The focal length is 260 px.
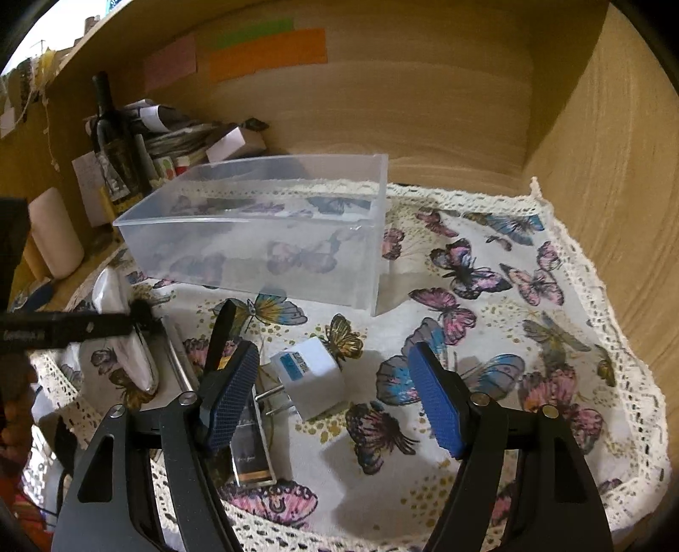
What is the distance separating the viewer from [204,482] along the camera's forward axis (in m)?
0.04

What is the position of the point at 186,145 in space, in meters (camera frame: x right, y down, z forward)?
(-0.219, -0.206, 0.311)

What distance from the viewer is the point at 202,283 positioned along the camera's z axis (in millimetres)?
224

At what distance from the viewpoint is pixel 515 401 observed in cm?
11.0

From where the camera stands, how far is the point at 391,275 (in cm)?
22.0

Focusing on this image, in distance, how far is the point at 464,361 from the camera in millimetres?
153

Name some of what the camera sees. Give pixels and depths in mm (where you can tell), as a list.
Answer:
- white plug adapter [311,376]: 120 mm
- clear bin [264,238]
- small clear glass block [252,450]
- metal pen-like rod [181,361]: 161 mm
- pale candle [55,234]

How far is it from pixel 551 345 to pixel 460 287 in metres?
0.09

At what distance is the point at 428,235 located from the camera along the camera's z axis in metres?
0.26

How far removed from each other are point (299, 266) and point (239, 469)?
135 millimetres

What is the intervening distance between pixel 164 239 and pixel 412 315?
0.712 ft

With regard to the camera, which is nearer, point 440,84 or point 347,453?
point 347,453

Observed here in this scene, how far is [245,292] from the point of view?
0.22 metres

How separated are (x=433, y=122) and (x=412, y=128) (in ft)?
0.11

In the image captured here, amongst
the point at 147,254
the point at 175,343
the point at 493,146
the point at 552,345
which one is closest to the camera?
the point at 552,345

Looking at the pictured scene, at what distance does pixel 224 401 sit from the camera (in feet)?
0.24

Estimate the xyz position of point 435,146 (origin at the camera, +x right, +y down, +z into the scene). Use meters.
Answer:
(0.158, -0.208, 0.341)

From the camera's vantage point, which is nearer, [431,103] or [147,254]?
[147,254]
